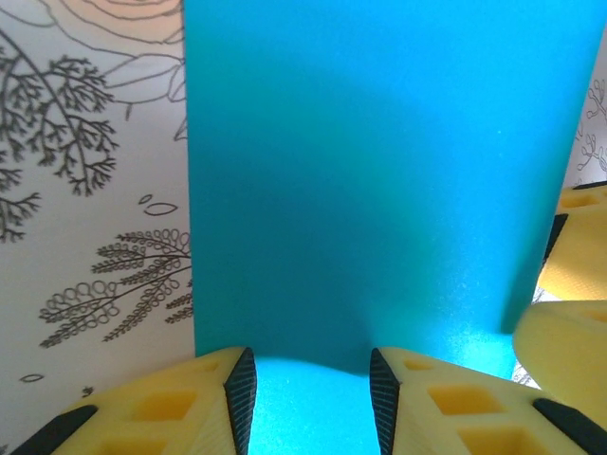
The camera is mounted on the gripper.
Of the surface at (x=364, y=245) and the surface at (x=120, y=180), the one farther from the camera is the surface at (x=364, y=245).
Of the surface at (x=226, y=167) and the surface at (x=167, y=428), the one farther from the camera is the surface at (x=226, y=167).
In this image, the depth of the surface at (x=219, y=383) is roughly 70 mm.
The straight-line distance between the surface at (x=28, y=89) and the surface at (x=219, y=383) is 60 mm.
